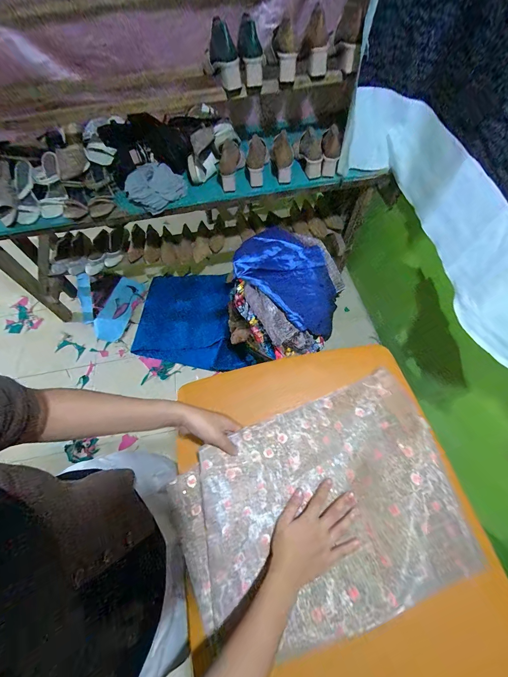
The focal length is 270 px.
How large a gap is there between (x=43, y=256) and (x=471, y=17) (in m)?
1.62

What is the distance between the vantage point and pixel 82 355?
137.5 centimetres

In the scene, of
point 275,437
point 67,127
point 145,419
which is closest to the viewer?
point 145,419

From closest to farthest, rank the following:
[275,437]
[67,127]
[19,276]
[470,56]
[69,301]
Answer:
[275,437]
[470,56]
[67,127]
[19,276]
[69,301]

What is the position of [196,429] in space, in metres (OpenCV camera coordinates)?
(-0.093, 0.147, 0.432)

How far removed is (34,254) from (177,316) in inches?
26.80

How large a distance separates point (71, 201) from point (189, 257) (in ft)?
1.99

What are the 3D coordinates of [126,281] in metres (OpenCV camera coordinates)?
(-0.725, -0.322, 1.525)

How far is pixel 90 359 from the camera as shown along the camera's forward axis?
1363 mm

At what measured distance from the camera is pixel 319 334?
34.25 inches

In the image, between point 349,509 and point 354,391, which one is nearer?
point 349,509

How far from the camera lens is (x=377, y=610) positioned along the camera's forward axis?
36.3cm

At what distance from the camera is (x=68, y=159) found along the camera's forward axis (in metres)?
0.90

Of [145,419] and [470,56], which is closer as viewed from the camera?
[145,419]

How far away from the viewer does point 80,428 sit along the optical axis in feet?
1.22

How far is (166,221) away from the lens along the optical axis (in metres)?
1.29

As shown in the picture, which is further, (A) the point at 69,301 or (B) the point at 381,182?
(A) the point at 69,301

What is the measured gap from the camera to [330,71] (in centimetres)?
79.9

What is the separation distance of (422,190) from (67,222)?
1212 mm

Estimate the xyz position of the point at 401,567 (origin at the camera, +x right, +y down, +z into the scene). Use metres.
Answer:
(0.203, 0.314, 0.370)

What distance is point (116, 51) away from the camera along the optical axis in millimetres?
902

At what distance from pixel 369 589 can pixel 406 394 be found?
29.0 cm

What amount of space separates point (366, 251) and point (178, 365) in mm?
1077
